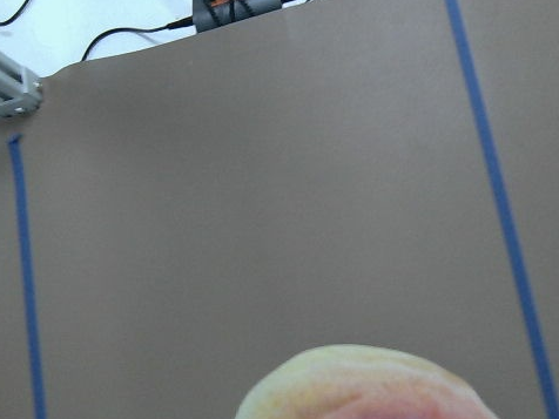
Prompt: How far away from the viewer does pixel (416, 272) sit (centimeters)? Format: JSON
Response: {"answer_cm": 41.9}

Prompt: Which lies at the greater depth: pixel (52, 34) or pixel (534, 99)? Format: JSON
Response: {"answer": "pixel (52, 34)"}

Prompt: When you look at this picture and think about how far things are from the camera, which would you say is nearer, pixel (80, 289) or pixel (554, 380)? Format: JSON
Response: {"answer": "pixel (554, 380)"}

Prompt: Estimate how far pixel (534, 99) lies from pixel (265, 127) in the physical scene. Report lengths in centimeters. Format: JSON
Response: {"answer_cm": 22.0}

Prompt: How far off is pixel (265, 127) from whoever took this picture (centimeters)? Format: JSON
Response: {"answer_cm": 46.5}

Prompt: Judging from the image, how far is pixel (80, 289) from pixel (416, 272) (centimeters)? Format: JSON
Response: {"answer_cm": 28.3}

Prompt: How far is pixel (52, 34) from pixel (58, 119) (centimeters)? Format: JSON
Response: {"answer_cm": 19.0}

